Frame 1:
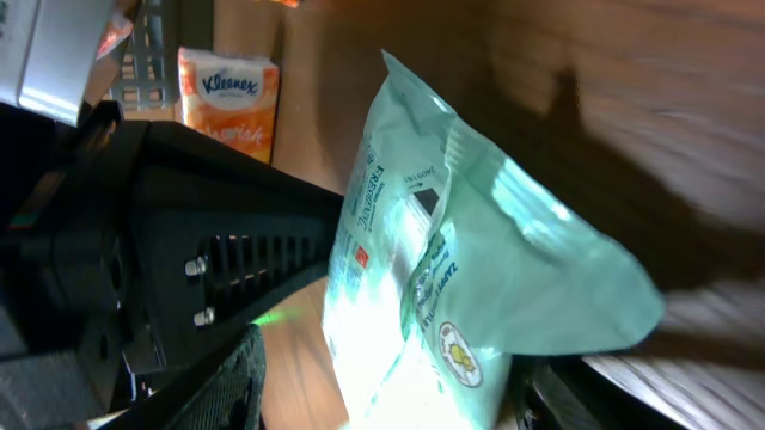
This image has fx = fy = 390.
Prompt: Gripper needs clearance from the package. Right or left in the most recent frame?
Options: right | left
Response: right

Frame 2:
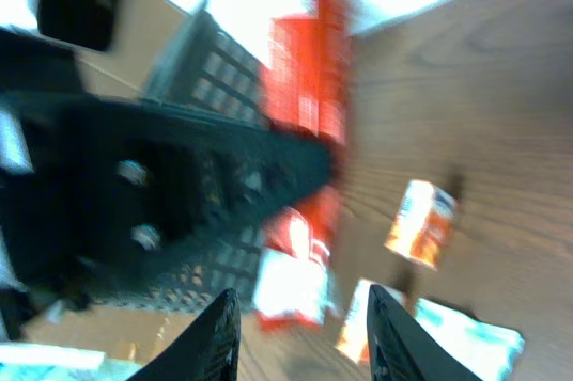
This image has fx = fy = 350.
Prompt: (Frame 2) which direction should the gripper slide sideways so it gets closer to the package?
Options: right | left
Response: right

